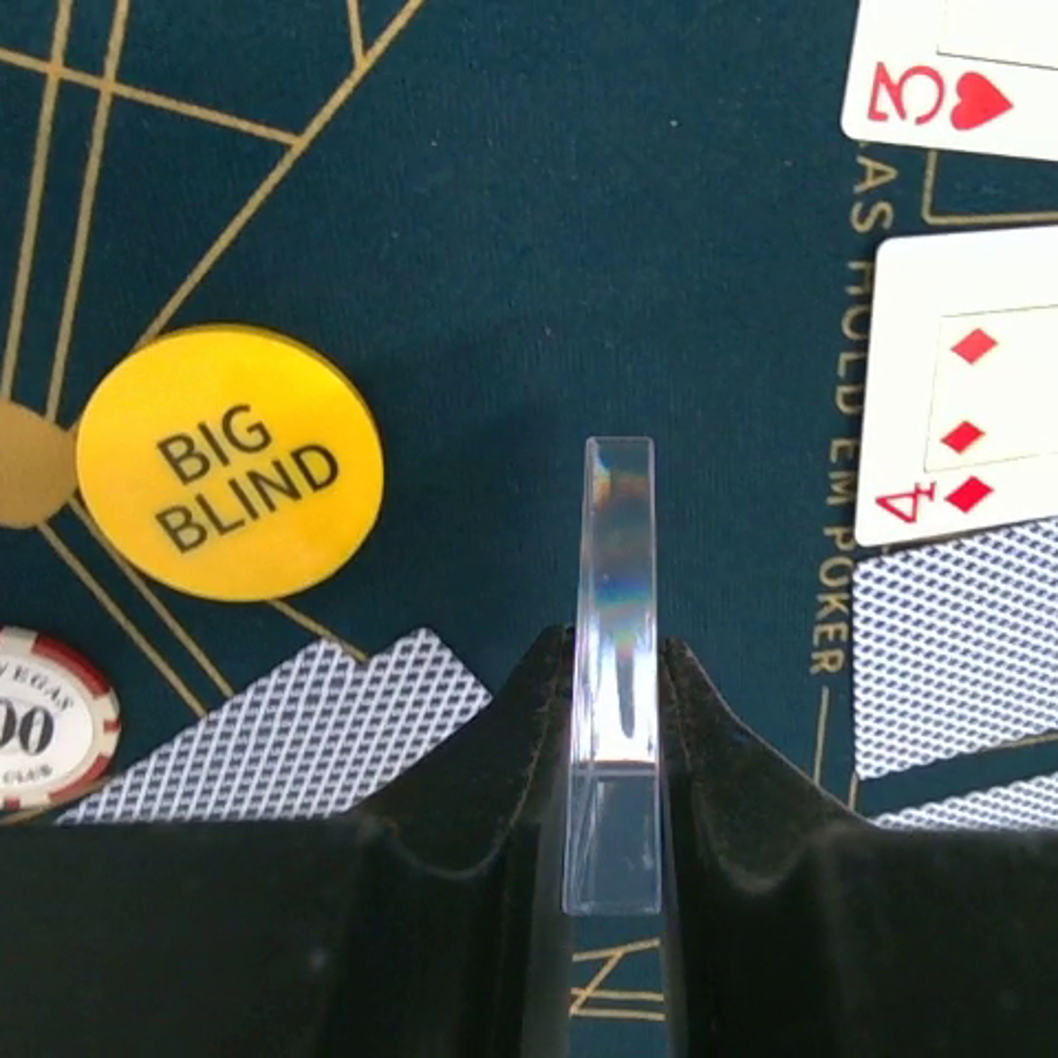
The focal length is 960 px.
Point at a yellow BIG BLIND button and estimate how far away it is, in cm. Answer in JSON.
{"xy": [230, 441], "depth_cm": 16.2}
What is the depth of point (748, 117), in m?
0.162
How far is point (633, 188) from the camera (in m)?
0.163
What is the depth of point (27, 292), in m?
0.150
